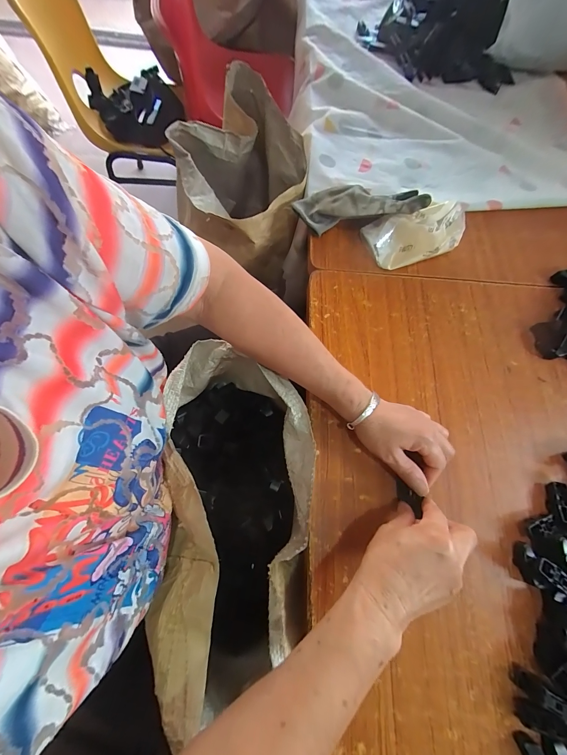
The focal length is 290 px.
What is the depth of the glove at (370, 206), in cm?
47.2
